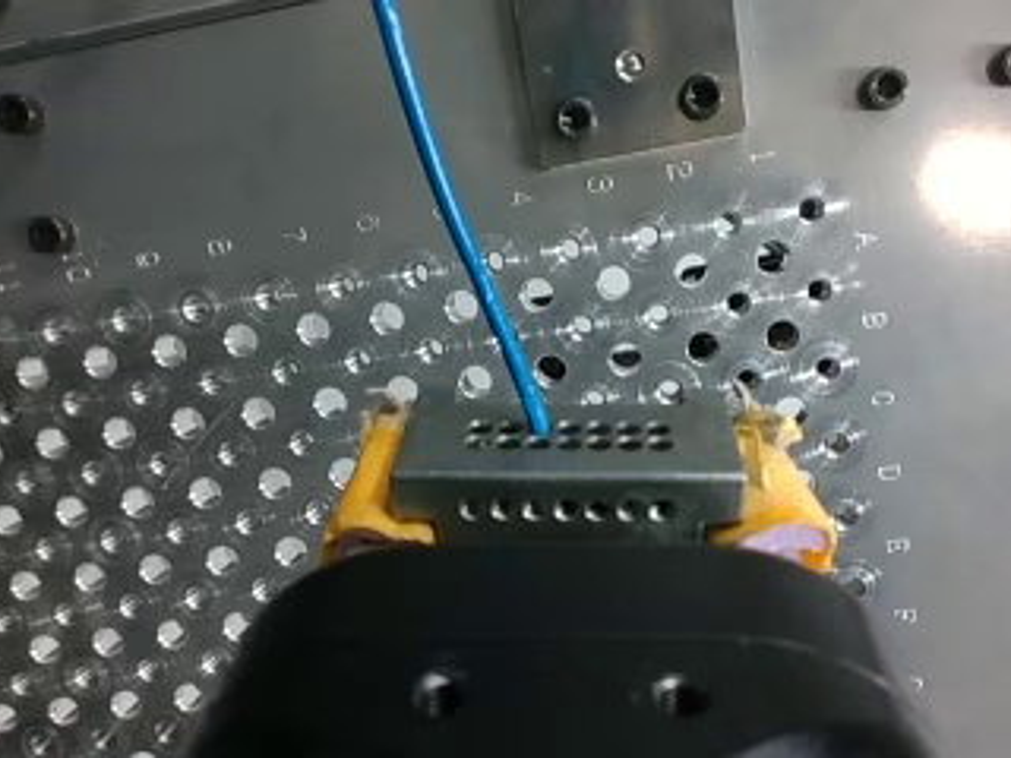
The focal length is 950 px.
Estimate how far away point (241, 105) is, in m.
0.24
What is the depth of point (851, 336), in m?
0.26
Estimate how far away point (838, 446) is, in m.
0.27
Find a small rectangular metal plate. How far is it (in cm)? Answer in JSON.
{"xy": [611, 52], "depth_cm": 23.2}
